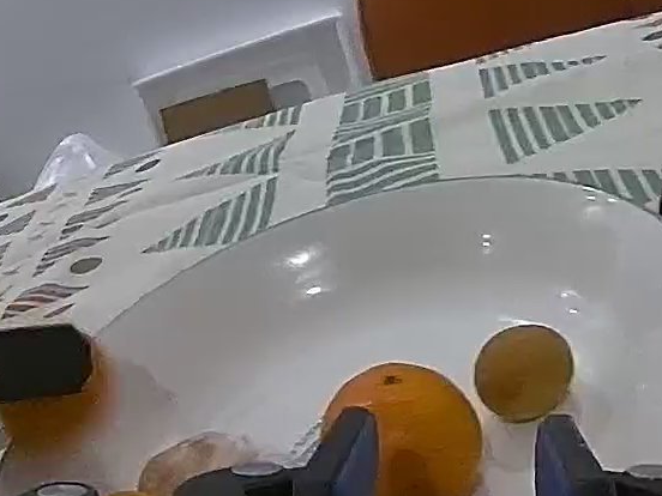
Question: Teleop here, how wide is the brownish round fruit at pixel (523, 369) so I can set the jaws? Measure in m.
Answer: 0.026

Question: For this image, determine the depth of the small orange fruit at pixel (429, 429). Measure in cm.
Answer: 20.5

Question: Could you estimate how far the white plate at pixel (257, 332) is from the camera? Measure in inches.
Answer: 11.8

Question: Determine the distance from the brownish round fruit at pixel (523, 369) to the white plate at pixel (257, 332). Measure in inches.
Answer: 4.3

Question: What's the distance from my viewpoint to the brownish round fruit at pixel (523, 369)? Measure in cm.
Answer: 23.1

